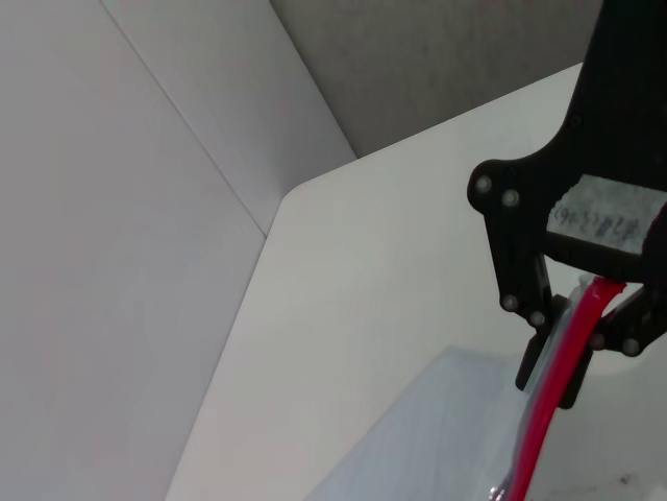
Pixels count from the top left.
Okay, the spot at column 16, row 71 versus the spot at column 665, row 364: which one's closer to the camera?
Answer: The spot at column 665, row 364
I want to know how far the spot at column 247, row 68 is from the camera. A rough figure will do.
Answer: About 79 cm
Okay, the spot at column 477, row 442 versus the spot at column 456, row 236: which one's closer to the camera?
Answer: The spot at column 477, row 442
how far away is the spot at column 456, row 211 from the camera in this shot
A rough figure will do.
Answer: About 55 cm
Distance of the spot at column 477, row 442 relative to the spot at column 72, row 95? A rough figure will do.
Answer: About 39 cm
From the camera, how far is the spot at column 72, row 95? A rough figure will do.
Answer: About 50 cm
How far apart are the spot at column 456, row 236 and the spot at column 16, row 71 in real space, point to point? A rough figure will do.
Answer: About 35 cm
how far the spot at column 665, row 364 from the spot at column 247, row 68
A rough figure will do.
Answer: About 59 cm
